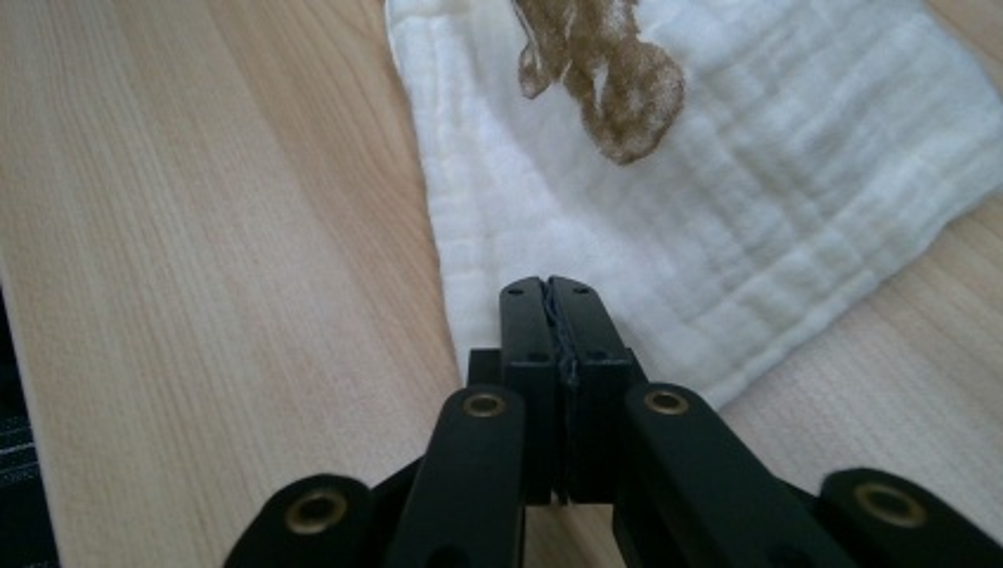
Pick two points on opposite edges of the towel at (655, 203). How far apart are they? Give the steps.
Physical span ≈ 12.4 cm
Endpoints: (429, 203), (975, 203)
Span in the image = 975 − 429 = 546 px
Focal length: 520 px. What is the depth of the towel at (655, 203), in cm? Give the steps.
Distance = focal length × physical span / span in the image = 520 × 12.4 / 546 = 11.8 cm
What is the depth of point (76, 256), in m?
0.137
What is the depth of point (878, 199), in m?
0.115
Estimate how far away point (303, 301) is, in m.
0.124
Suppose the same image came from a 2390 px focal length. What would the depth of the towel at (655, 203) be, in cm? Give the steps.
Distance = focal length × physical span / span in the image = 2390 × 12.4 / 546 = 54.3 cm
